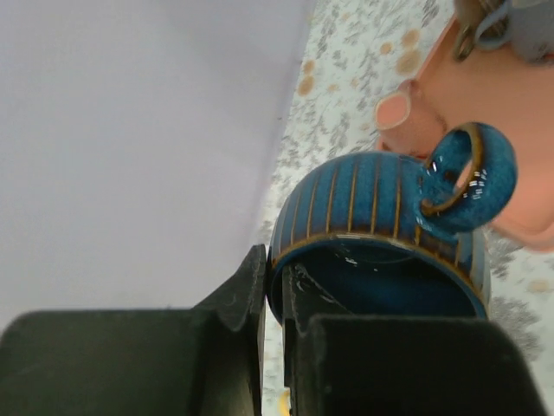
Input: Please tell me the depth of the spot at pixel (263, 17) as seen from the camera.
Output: 24.1 in.
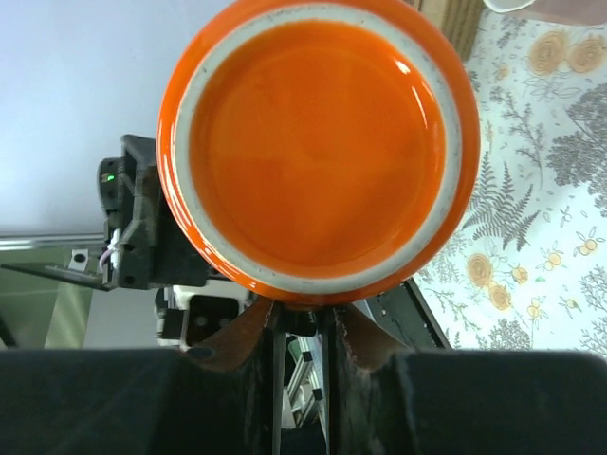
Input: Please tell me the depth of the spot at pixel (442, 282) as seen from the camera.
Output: 20.0 in.
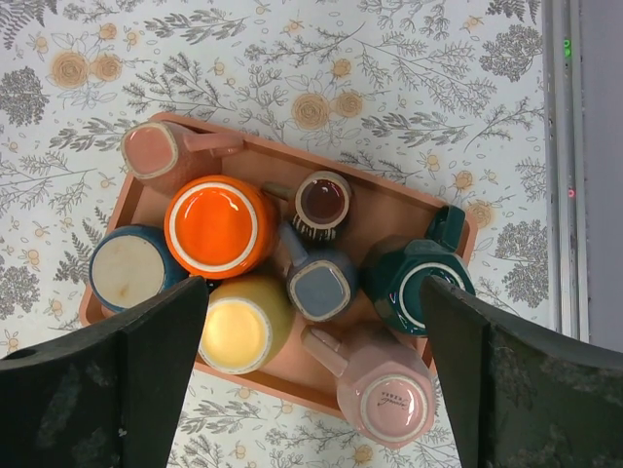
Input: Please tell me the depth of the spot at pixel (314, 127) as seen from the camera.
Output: 15.6 in.
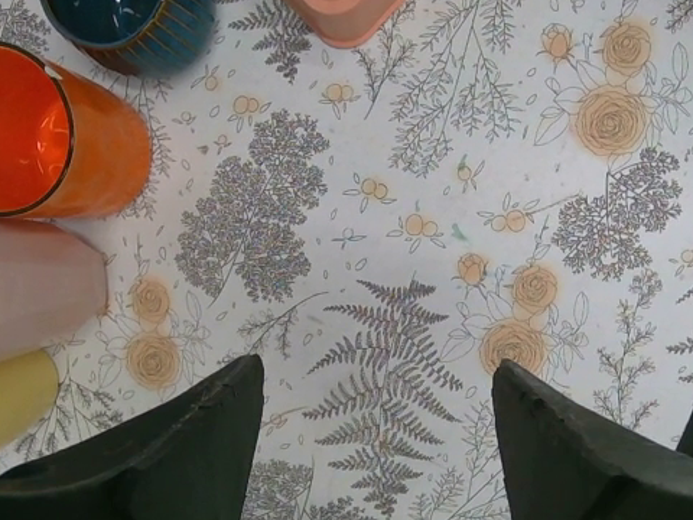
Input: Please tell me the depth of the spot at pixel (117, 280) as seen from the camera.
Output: 15.2 in.
